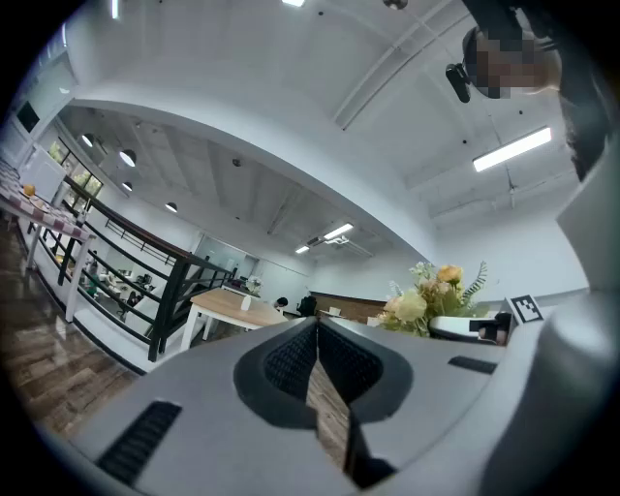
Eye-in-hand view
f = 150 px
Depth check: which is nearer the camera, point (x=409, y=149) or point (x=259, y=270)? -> point (x=409, y=149)
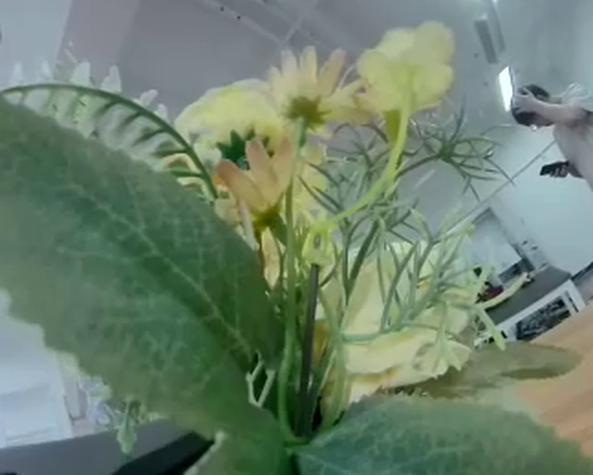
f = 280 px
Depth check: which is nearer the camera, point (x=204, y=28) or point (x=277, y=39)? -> point (x=204, y=28)
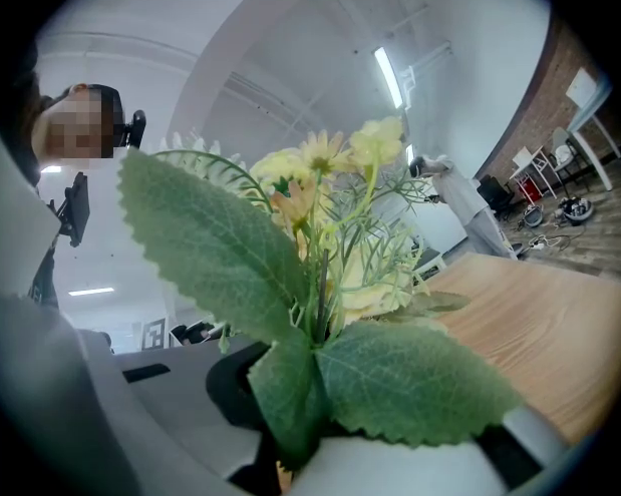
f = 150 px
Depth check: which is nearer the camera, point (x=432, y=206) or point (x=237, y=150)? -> point (x=237, y=150)
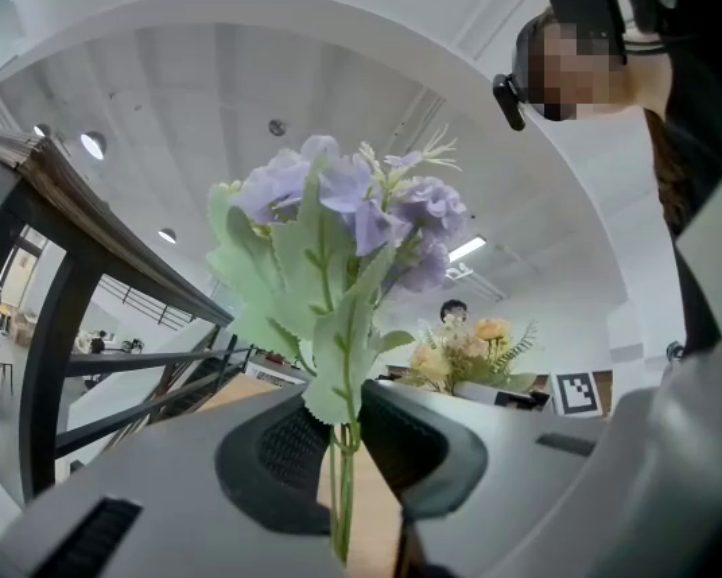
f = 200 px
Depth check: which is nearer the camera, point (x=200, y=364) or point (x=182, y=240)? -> point (x=200, y=364)
